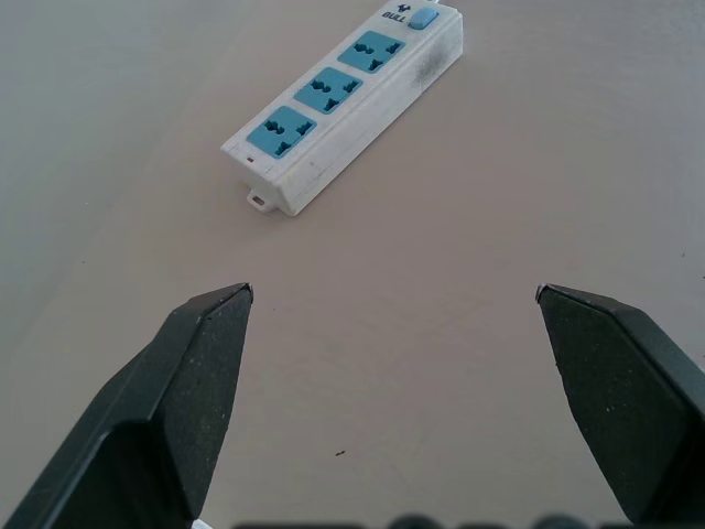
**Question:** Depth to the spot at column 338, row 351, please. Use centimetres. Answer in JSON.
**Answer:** {"result_cm": 23.0}

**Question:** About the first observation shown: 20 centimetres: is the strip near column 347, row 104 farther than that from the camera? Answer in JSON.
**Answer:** {"result": true}

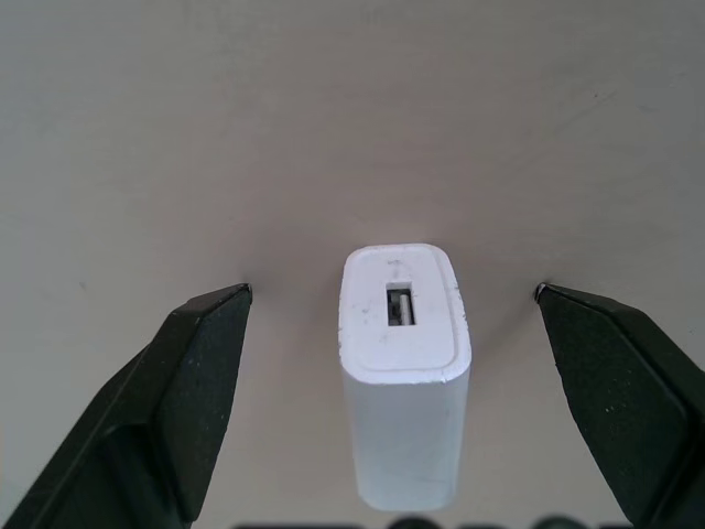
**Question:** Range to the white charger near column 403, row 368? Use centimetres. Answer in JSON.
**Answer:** {"result_cm": 7.6}

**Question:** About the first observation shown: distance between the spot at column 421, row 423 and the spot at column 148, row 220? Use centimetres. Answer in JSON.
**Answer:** {"result_cm": 22.6}

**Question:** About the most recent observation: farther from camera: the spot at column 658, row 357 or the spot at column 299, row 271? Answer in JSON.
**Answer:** {"result": "spot at column 299, row 271"}

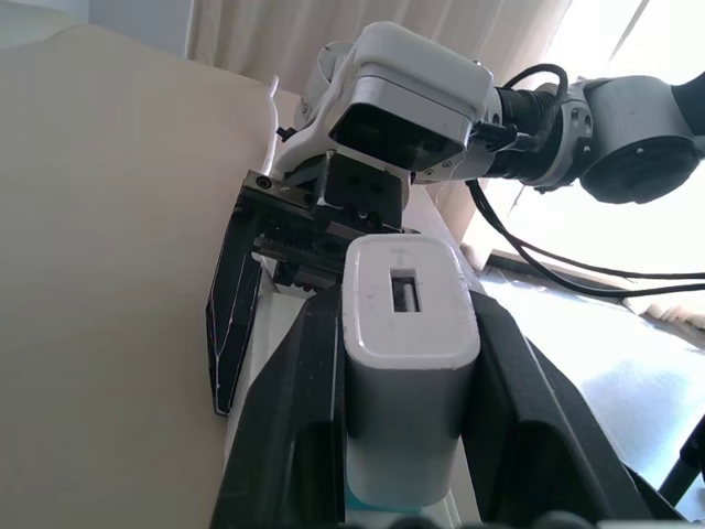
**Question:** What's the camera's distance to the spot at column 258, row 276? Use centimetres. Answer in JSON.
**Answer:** {"result_cm": 15.5}

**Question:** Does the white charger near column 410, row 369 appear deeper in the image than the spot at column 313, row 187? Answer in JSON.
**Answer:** {"result": false}

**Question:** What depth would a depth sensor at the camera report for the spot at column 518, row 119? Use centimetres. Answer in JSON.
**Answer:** {"result_cm": 26.4}

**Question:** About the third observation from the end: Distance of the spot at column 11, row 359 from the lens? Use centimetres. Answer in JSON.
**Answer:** {"result_cm": 27.4}

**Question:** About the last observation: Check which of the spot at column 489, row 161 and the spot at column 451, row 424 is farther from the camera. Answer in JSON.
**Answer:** {"result": "spot at column 489, row 161"}

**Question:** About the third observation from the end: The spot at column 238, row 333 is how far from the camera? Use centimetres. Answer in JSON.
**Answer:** {"result_cm": 9.4}

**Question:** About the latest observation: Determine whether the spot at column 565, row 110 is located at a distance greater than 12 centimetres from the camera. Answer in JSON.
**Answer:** {"result": true}

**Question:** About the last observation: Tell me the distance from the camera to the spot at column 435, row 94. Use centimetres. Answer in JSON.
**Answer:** {"result_cm": 13.6}

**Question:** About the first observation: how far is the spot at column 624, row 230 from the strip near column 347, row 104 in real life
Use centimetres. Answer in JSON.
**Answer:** {"result_cm": 16.8}

